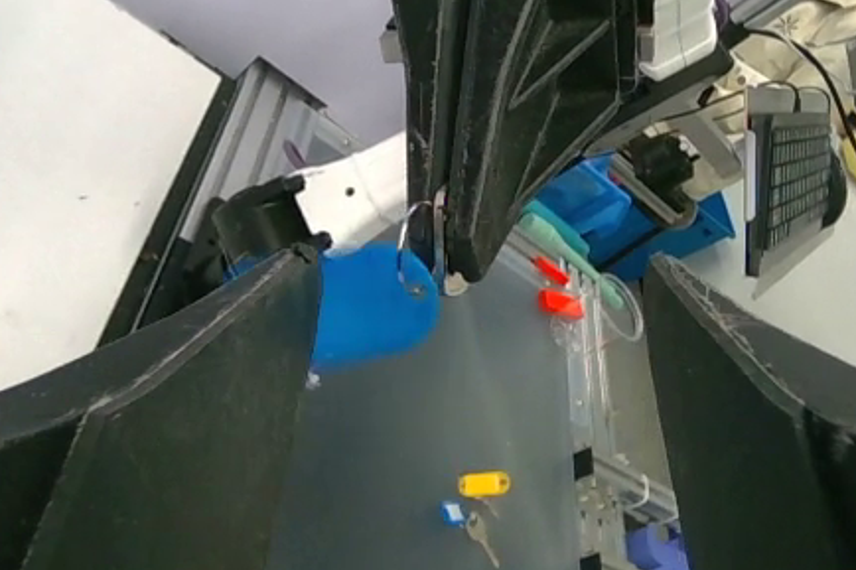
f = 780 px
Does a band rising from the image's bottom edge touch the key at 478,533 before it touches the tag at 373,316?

yes

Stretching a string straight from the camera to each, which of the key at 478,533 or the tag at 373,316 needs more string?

the key

